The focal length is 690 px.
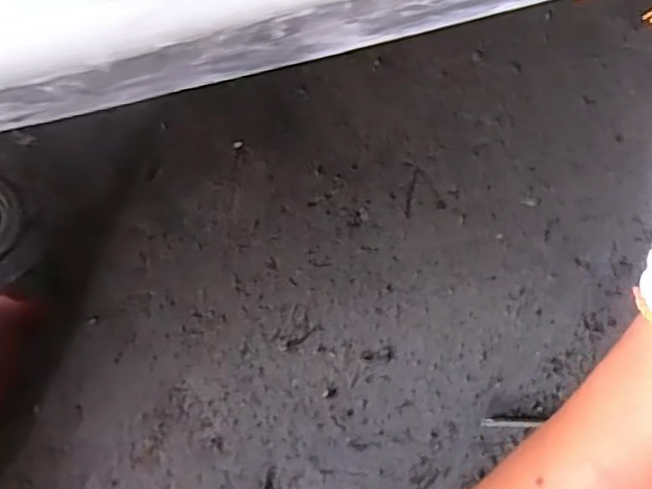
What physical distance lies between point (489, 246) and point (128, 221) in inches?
13.06

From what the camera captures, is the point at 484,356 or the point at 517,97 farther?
the point at 517,97

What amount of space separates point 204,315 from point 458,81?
13.01 inches

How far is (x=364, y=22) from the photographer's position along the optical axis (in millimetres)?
182

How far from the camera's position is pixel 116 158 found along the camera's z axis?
694mm

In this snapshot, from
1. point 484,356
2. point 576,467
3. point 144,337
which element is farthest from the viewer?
point 144,337

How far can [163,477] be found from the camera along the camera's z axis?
592 mm

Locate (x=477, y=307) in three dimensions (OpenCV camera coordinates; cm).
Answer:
(13.4, 5.6, 59.1)

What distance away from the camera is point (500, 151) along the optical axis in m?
0.646

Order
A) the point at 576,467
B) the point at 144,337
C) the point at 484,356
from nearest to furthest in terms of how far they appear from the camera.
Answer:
1. the point at 576,467
2. the point at 484,356
3. the point at 144,337

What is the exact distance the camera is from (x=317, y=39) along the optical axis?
0.185 metres

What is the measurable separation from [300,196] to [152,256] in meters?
0.143

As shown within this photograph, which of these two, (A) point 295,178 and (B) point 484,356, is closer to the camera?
(B) point 484,356

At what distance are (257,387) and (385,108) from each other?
11.44 inches

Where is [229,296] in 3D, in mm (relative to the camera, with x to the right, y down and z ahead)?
(-81, 48, 638)

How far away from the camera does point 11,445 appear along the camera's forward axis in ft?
2.009

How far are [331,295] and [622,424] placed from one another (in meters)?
0.444

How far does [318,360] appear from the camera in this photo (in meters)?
0.604

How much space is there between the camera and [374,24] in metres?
0.184

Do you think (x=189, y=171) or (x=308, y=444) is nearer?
(x=308, y=444)

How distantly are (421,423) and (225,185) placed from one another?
28.8 centimetres

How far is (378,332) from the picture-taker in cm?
60.6

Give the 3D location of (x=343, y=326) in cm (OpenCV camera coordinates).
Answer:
(1.9, 7.3, 61.4)
